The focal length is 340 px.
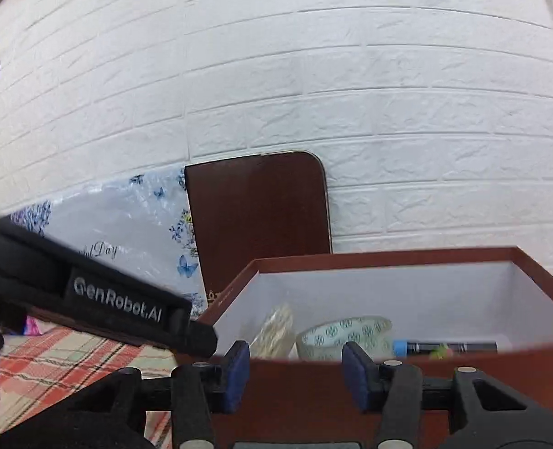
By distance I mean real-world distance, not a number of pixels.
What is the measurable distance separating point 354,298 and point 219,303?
15.0 cm

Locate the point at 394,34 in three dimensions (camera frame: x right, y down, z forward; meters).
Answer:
(0.182, -0.314, 0.464)

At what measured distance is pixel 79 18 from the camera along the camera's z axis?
54.4 centimetres

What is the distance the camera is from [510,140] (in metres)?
0.451

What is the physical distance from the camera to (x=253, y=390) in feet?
0.621

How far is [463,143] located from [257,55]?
1.168ft

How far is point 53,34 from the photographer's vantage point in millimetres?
559

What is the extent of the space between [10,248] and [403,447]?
0.103 m

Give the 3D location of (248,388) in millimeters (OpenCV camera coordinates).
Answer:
(-18, 99, 190)

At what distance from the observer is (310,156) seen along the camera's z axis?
49.3 cm

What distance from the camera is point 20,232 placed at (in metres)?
0.072

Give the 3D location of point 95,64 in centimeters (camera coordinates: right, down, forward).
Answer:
(-36.0, -32.8, 55.1)

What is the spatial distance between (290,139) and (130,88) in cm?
31.3

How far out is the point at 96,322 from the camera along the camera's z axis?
0.306 feet

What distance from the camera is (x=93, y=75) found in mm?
554

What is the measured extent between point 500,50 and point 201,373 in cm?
63.4

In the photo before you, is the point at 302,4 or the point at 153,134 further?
the point at 153,134

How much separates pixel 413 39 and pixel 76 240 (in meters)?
0.693

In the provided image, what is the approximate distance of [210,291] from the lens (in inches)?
21.17

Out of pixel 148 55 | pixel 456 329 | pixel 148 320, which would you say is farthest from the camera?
pixel 148 55

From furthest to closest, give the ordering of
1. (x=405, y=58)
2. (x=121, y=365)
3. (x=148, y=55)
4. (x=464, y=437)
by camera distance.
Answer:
1. (x=148, y=55)
2. (x=405, y=58)
3. (x=121, y=365)
4. (x=464, y=437)

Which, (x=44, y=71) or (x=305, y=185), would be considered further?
(x=44, y=71)

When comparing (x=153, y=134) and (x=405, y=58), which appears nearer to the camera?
(x=405, y=58)
